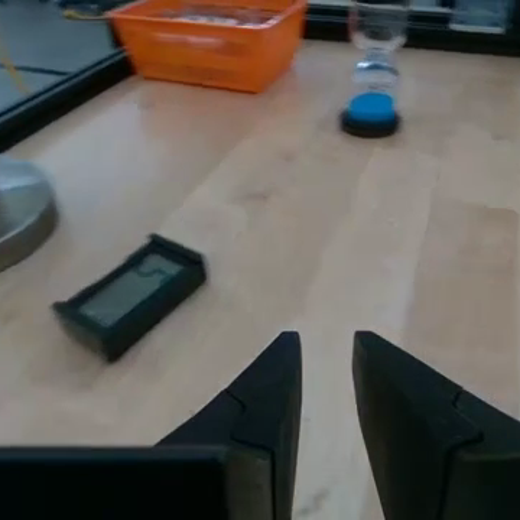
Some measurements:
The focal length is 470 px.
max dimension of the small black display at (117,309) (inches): 2.5
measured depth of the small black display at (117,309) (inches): 7.8
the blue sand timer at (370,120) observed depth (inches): 13.3
